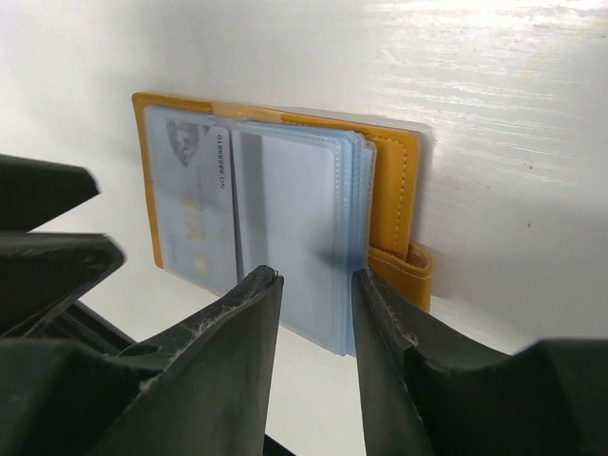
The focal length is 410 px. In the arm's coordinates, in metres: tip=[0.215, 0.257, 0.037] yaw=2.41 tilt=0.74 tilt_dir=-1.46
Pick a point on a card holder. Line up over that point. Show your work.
Card holder: at (399, 258)
Where the gripper would land: (336, 260)
Error right in the picture ~ 0.023 m
Error up in the picture ~ 0.004 m
Picture right, in the arm's axes = (cos(yaw), sin(yaw)) = (cos(2.41), sin(2.41)) = (-0.744, 0.668)
Picture up, in the arm's axes = (-sin(yaw), cos(yaw)) = (-0.668, -0.744)
Move = error right * picture right + error up * picture up = 0.023 * (-0.744, 0.668) + 0.004 * (-0.668, -0.744) = (-0.020, 0.012) m
Target = tip + move = (0.215, 0.257) + (-0.020, 0.012) = (0.195, 0.269) m
Distance to move = sqrt((-0.020)**2 + 0.012**2) = 0.023 m
Lined up already (within 0.02 m)? 0.023 >= 0.02, so no
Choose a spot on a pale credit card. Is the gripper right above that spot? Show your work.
Pale credit card: at (189, 142)
Where the gripper would land: (336, 260)
Error right in the picture ~ -0.084 m
Error up in the picture ~ 0.035 m
Picture right, in the arm's axes = (cos(yaw), sin(yaw)) = (cos(2.41), sin(2.41)) = (-0.744, 0.668)
Picture up, in the arm's axes = (-sin(yaw), cos(yaw)) = (-0.668, -0.744)
Move = error right * picture right + error up * picture up = -0.084 * (-0.744, 0.668) + 0.035 * (-0.668, -0.744) = (0.039, -0.082) m
Target = tip + move = (0.215, 0.257) + (0.039, -0.082) = (0.254, 0.175) m
Distance to move = sqrt(0.039**2 + (-0.082)**2) = 0.091 m
Lined up (within 0.02 m)? 0.091 >= 0.02, so no
